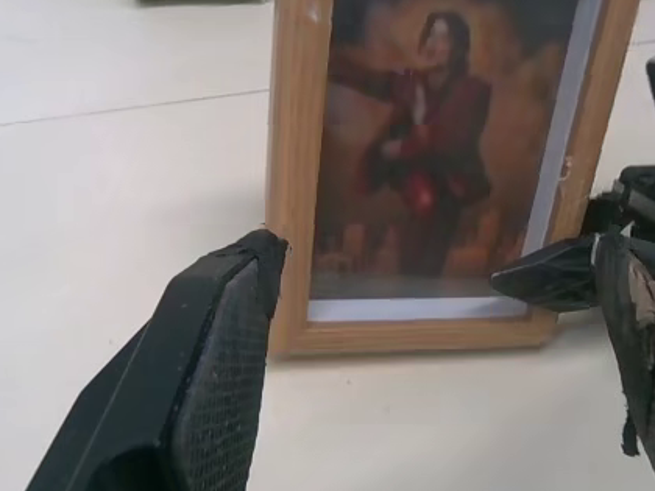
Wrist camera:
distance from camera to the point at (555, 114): 0.228 m.
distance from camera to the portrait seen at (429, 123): 0.225 m.
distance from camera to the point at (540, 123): 0.229 m.
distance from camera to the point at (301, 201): 0.229 m.
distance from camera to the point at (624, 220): 0.261 m.
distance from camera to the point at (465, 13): 0.205 m.
